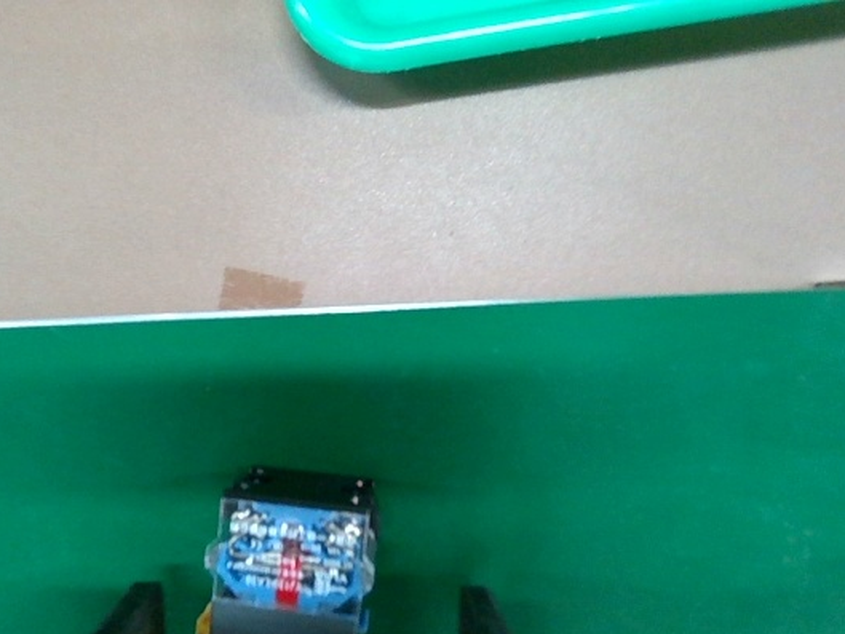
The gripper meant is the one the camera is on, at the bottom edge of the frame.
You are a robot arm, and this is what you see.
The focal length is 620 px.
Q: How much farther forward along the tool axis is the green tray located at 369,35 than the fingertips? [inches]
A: 1.7 in.
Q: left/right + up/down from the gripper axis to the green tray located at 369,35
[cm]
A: Right by 1.5 cm, up by 16.3 cm.
